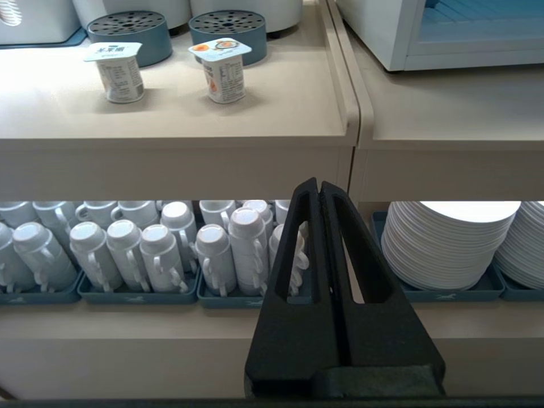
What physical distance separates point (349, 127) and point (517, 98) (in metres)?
0.260

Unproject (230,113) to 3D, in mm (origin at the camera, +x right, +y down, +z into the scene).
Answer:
(-51, -114, 469)

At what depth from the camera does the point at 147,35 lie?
0.567m

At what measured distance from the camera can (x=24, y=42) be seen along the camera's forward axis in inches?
26.05

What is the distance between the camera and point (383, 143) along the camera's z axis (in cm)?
42.3

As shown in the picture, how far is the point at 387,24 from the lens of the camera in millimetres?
501

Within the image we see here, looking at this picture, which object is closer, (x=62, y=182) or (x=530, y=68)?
(x=62, y=182)

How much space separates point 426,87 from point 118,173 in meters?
0.430

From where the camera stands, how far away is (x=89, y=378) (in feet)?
3.074

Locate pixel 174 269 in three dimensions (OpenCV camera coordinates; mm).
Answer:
(-207, 139, 795)

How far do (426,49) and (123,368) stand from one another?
36.14 inches

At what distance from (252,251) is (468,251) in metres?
0.432

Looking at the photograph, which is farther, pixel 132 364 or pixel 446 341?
pixel 132 364

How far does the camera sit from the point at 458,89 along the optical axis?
0.508m

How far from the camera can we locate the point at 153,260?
760mm

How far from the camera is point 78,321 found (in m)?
0.829

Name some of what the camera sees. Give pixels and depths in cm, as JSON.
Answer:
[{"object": "plates", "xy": [448, 244], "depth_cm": 71.5}]

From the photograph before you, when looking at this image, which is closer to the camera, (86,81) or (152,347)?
(86,81)
